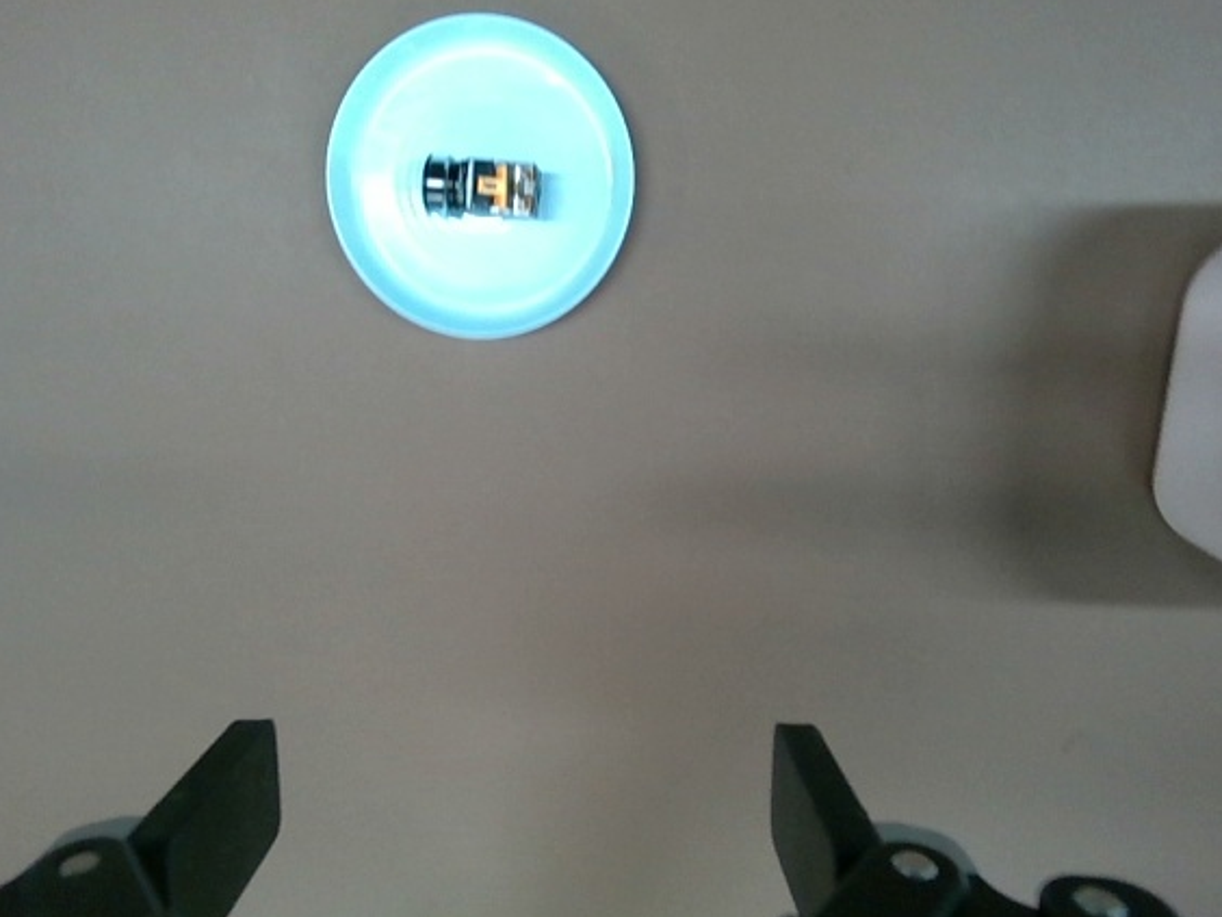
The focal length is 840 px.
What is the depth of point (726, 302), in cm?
52.5
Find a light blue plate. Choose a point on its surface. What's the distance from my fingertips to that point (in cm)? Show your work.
Where the fingertips would meet: at (526, 769), depth ≈ 16.4 cm
Light blue plate: at (464, 85), depth ≈ 49.9 cm
Forward = object depth - fingertip depth = 49.9 - 16.4 = 33.5 cm
Right of the fingertips ≈ -5.8 cm
Down from the fingertips ≈ -28.0 cm
Total distance = √(forward² + right² + down²) = √(33.5² + (-5.8)² + (-28.0)²) = 44.0 cm
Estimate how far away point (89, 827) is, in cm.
62.1
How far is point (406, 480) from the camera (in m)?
0.558
